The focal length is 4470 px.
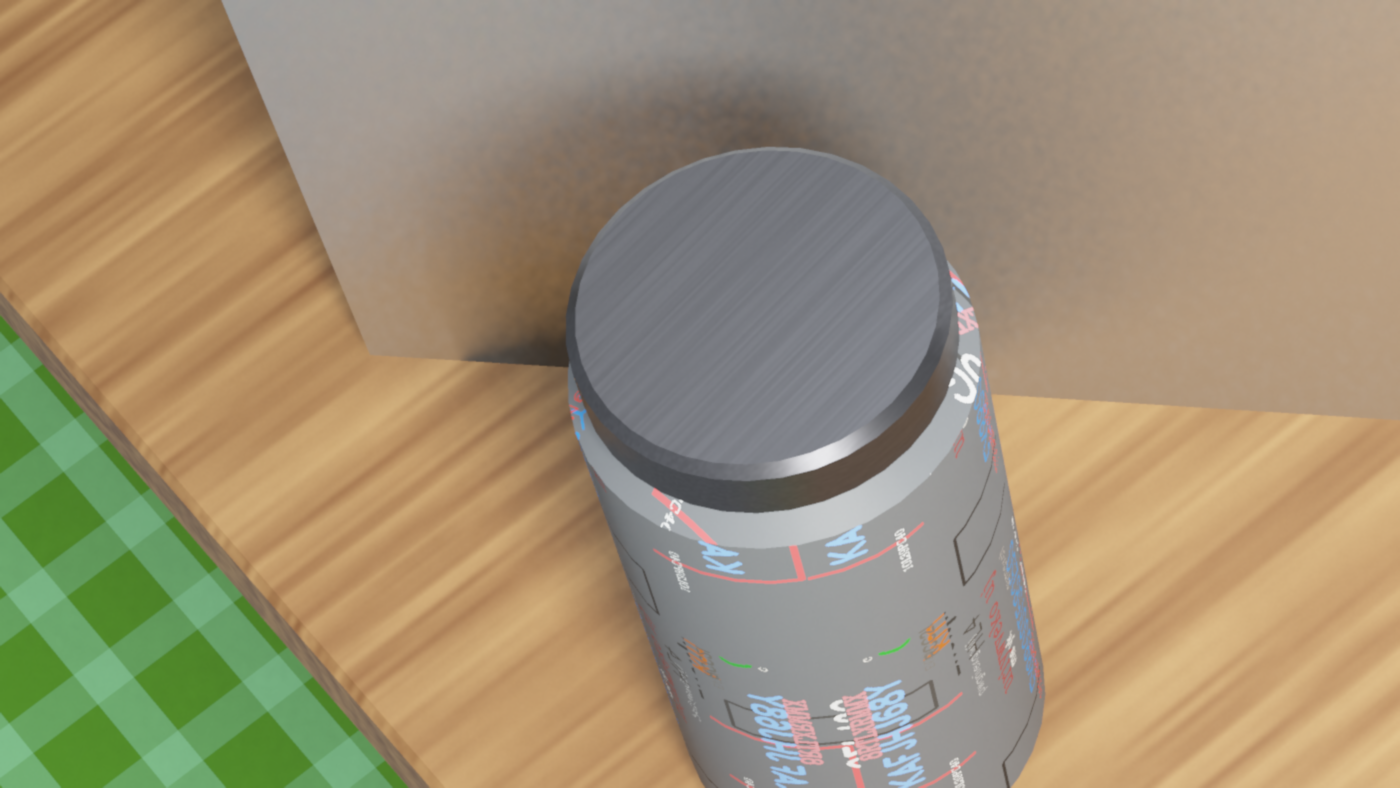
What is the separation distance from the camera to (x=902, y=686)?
79.8 centimetres

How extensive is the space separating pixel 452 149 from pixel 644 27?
0.064m

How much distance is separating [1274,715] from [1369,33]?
151 millimetres

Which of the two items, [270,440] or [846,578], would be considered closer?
[846,578]

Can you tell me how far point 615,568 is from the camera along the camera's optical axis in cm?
90.3

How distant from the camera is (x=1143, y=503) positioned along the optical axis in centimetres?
89.2

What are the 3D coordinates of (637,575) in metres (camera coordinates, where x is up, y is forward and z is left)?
(-0.032, 0.786, 0.011)

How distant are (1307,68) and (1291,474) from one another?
124 mm

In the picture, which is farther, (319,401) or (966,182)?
(319,401)

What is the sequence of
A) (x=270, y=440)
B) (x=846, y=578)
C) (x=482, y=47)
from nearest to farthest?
1. (x=846, y=578)
2. (x=482, y=47)
3. (x=270, y=440)

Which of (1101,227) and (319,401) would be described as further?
(319,401)

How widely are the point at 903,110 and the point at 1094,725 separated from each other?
13.1 cm

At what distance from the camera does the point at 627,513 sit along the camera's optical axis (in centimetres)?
76.0

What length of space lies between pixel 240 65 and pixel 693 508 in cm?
27.0

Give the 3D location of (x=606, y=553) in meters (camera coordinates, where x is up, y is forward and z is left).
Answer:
(-0.032, 0.905, 0.019)

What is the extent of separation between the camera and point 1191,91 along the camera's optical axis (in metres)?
0.804

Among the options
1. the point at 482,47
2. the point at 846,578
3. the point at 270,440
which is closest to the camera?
the point at 846,578

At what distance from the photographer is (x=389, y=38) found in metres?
0.832

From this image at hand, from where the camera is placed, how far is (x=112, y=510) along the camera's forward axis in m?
1.942

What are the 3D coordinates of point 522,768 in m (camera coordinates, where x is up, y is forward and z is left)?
(-0.074, 0.884, 0.035)

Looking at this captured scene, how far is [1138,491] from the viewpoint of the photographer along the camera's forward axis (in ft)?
2.933

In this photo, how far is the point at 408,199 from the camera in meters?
0.881

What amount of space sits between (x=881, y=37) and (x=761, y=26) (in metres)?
0.022
